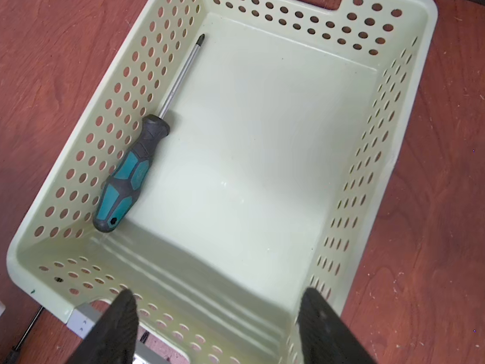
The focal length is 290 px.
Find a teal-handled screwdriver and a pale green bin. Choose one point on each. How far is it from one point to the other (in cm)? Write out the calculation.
Teal-handled screwdriver: pixel (128, 178), depth ≈ 25.8 cm
Pale green bin: pixel (429, 7), depth ≈ 20.7 cm
Offset across the image ≈ 26.0 cm
Depth offset = 25.8 - 20.7 = 5.1 cm
Distance = sqrt(offset across the image^2 + depth offset^2) = sqrt(26.0^2 + 5.1^2) = 26.5 cm
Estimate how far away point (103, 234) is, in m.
0.28
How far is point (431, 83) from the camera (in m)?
0.27
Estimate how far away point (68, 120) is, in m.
0.32
